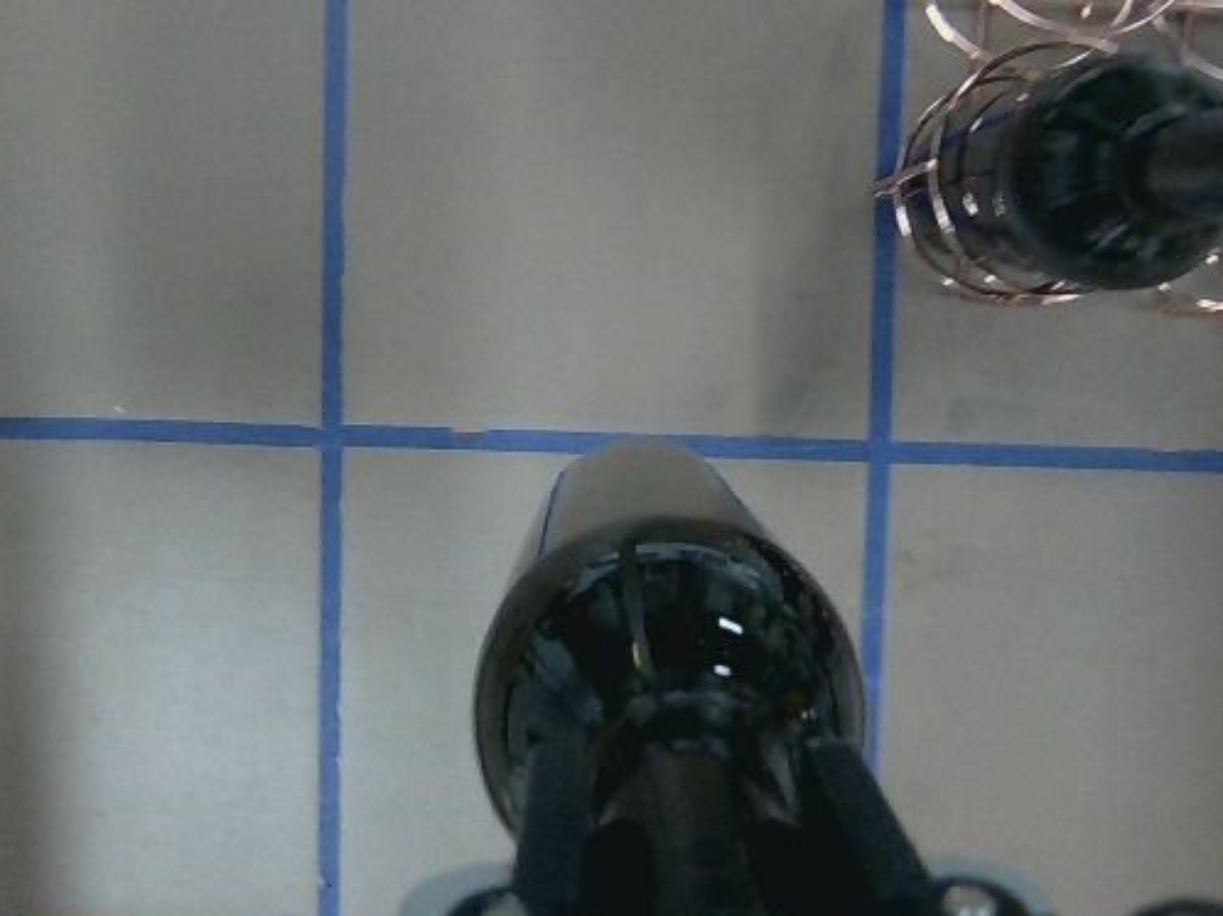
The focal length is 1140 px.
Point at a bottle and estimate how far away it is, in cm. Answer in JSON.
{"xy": [1101, 173], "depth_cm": 31.3}
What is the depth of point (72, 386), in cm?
51.4
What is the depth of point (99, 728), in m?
0.526
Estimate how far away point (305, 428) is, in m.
0.511
